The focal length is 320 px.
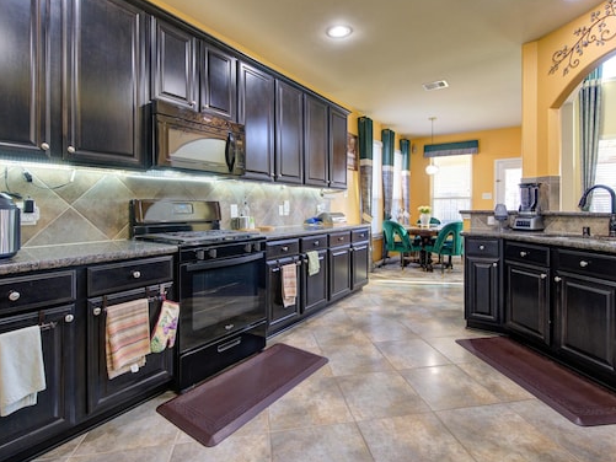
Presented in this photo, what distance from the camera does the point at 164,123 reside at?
2141mm

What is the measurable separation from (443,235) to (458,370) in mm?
3646

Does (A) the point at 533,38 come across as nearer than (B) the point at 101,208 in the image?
No

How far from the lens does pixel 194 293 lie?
81.8 inches

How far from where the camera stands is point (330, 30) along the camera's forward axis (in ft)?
9.59

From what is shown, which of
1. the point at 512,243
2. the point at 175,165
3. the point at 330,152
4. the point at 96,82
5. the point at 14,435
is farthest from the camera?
the point at 330,152

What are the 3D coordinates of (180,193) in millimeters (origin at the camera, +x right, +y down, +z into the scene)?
(-1051, -310, 2646)

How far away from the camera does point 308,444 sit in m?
1.61

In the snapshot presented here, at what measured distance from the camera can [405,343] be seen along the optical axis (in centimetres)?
280

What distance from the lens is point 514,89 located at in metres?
4.56

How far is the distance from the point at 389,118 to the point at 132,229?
5143 mm

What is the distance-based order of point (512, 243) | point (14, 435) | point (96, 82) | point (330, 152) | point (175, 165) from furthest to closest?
point (330, 152) → point (512, 243) → point (175, 165) → point (96, 82) → point (14, 435)

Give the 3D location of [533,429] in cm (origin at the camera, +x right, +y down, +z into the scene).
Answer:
(116, 103, 172)

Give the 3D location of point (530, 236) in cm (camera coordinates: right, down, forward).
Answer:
(179, 4, 263)

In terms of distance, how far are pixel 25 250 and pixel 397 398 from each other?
2.29m

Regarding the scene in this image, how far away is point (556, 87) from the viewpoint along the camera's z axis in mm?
2977

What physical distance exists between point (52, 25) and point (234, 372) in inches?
91.4

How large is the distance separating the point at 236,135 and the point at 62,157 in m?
1.27

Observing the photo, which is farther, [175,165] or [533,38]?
[533,38]

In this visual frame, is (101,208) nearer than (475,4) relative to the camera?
Yes

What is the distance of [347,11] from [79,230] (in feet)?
8.54

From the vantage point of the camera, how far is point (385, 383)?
7.09ft

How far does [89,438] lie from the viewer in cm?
163
